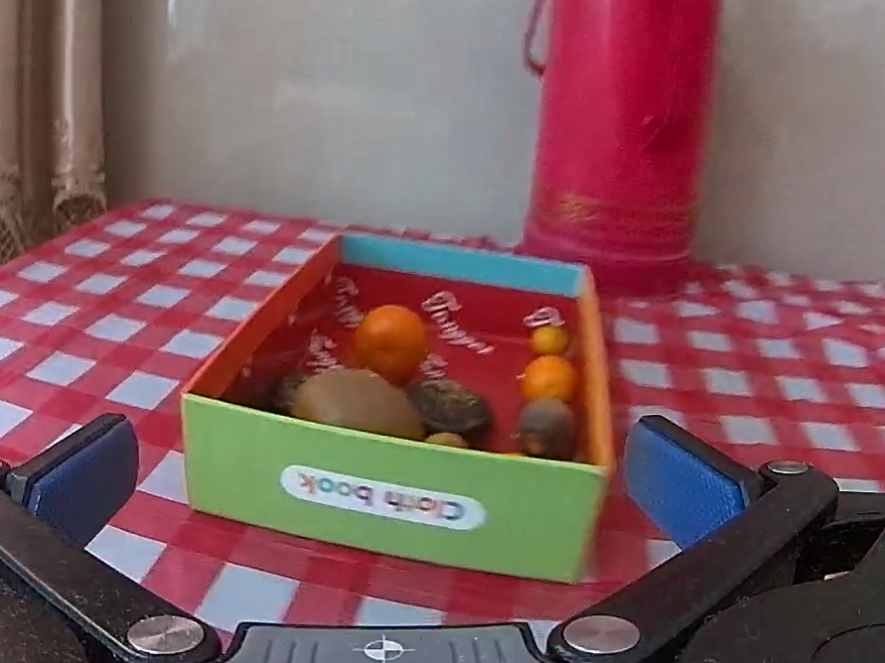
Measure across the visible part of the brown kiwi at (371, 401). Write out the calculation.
True size ≈ 5.5 cm
Opposite edges: (296, 388), (417, 410)
Apparent size = √((417 - 296)² + (410 - 388)²) = 123 px
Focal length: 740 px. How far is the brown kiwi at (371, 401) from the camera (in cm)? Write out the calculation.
Depth = focal length × true size / apparent size = 740 × 5.5 / 123 = 33.1 cm
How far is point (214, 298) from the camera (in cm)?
51.7
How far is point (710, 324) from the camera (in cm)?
52.6
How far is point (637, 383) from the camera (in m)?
0.44
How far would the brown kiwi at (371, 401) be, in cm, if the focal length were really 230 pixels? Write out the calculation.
Depth = focal length × true size / apparent size = 230 × 5.5 / 123 = 10.3 cm
